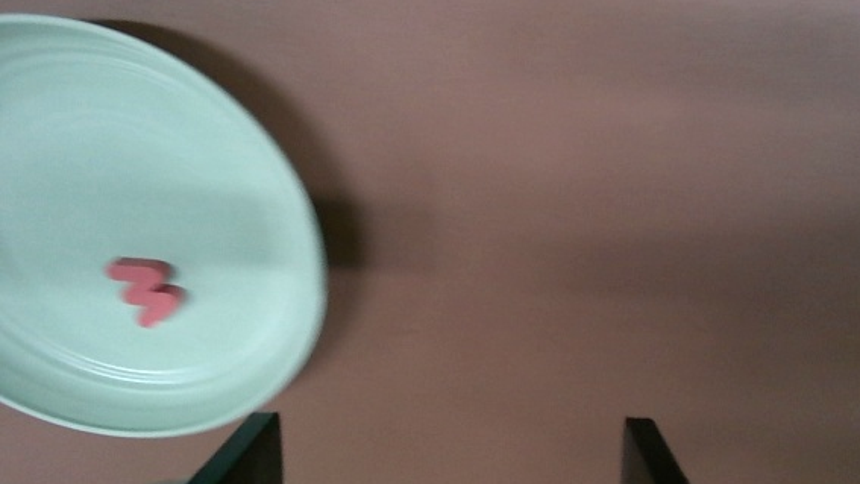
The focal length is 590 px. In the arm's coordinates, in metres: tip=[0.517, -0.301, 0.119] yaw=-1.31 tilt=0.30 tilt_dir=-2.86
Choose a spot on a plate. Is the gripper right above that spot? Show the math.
Plate: at (132, 161)
Where the gripper would land: (465, 255)
Gap right in the picture: about -0.145 m
Gap up in the picture: about 0.052 m
Picture right, in the arm's axes = (cos(yaw), sin(yaw)) = (cos(-1.31), sin(-1.31)) = (0.258, -0.966)
Picture up, in the arm's axes = (-sin(yaw), cos(yaw)) = (0.966, 0.258)
Move = gap right * picture right + gap up * picture up = -0.145 * (0.258, -0.966) + 0.052 * (0.966, 0.258) = (0.013, 0.153) m
Goal = tip + move = (0.517, -0.301) + (0.013, 0.153) = (0.530, -0.148) m
Distance to move = sqrt(0.013^2 + 0.153^2) = 0.154 m
Lined up (within 0.02 m)? 0.154 >= 0.02, so no
